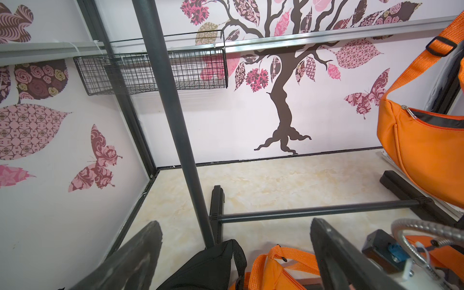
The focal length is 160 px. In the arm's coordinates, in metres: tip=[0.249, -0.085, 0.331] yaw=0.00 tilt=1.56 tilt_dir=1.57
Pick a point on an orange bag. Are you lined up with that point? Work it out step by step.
Orange bag: at (421, 137)
Spot straight below the gripper: below the image
Offset right in the image ≈ 0.338 m
Offset up in the image ≈ 0.203 m
Image right, in the arm's axes = (cos(yaw), sin(yaw)) = (cos(0.00), sin(0.00)) = (1.000, 0.000)
Image up, in the arm's axes = (-sin(yaw), cos(yaw)) = (0.000, 1.000)
Move = offset right * image right + offset up * image up = 0.338 * (1.000, 0.000) + 0.203 * (0.000, 1.000) = (0.338, 0.203) m
Target = tip + move = (0.249, -0.085) + (0.338, 0.203) = (0.587, 0.118) m
Length of the move = sqrt(0.338^2 + 0.203^2) = 0.394 m
Lined up (within 0.02 m)? 0.394 >= 0.02, so no
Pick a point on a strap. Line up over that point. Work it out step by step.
Strap: at (421, 61)
Spot straight below the gripper: below the image
Offset right in the image ≈ 0.333 m
Offset up in the image ≈ 0.248 m
Image right, in the arm's axes = (cos(yaw), sin(yaw)) = (cos(0.00), sin(0.00)) = (1.000, 0.000)
Image up, in the arm's axes = (-sin(yaw), cos(yaw)) = (0.000, 1.000)
Move = offset right * image right + offset up * image up = 0.333 * (1.000, 0.000) + 0.248 * (0.000, 1.000) = (0.333, 0.248) m
Target = tip + move = (0.249, -0.085) + (0.333, 0.248) = (0.582, 0.163) m
Length of the move = sqrt(0.333^2 + 0.248^2) = 0.415 m
Lined up to begin with (within 0.02 m)? 0.415 >= 0.02, so no
